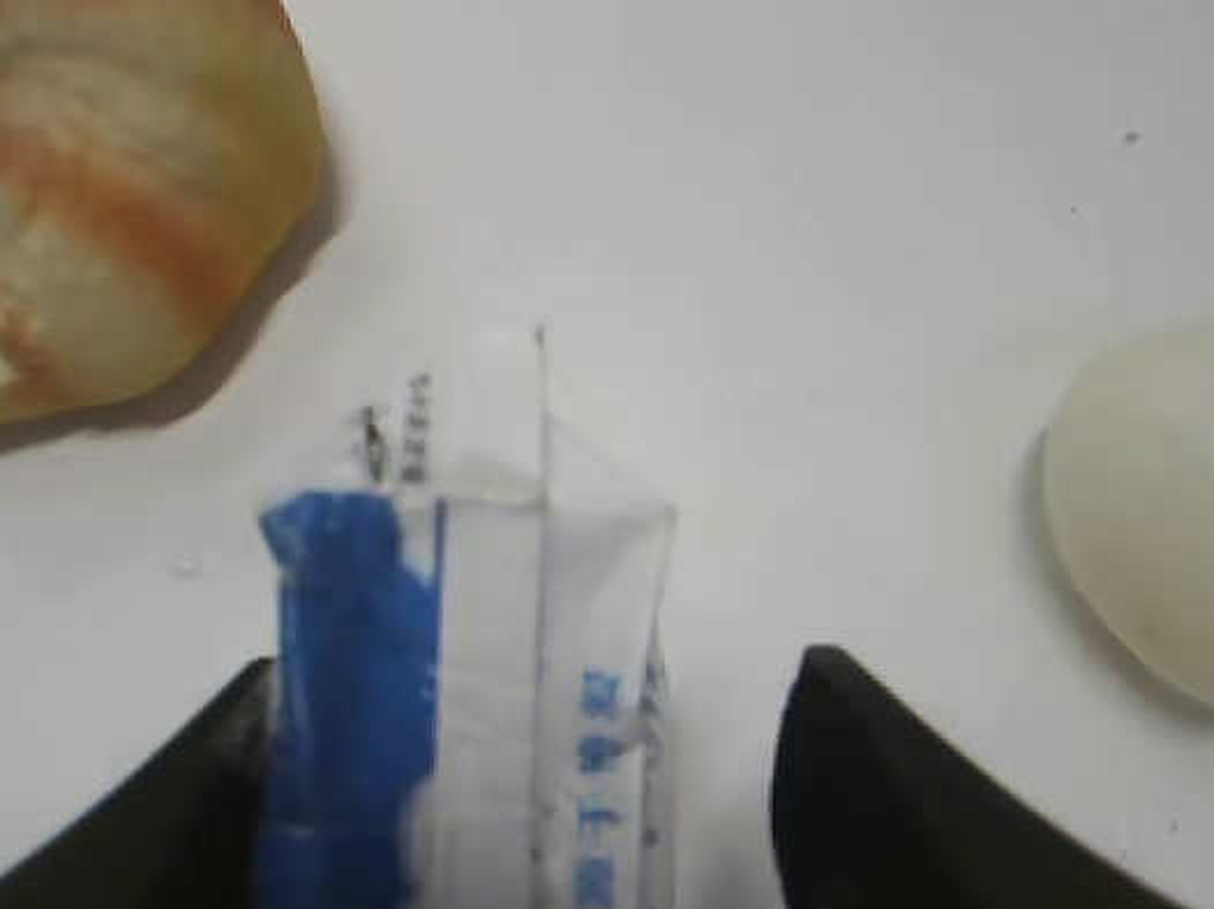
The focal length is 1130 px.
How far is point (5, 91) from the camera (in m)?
0.173
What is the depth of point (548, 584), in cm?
9.1
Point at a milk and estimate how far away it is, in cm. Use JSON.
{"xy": [476, 764], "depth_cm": 8.8}
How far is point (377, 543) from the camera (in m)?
0.090
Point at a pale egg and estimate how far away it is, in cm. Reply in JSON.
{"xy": [1175, 508], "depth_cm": 16.2}
